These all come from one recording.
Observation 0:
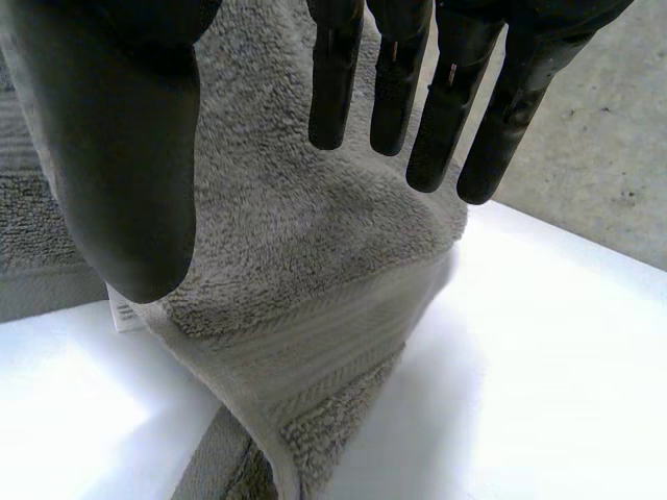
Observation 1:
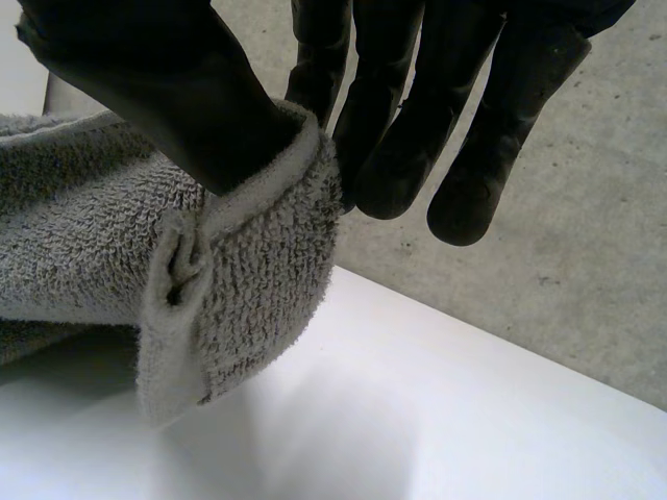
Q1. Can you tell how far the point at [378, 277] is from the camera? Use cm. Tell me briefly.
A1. Depth: 66.4 cm.

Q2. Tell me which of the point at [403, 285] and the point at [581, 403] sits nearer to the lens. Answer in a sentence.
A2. That's the point at [581, 403].

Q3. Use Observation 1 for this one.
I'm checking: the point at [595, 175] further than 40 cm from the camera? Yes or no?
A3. Yes.

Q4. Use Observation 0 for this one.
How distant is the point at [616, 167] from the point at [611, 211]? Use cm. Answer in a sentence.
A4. They're about 6.1 cm apart.

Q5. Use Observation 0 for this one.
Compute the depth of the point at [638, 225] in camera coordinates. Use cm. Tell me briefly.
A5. Somewhere near 54.4 cm.

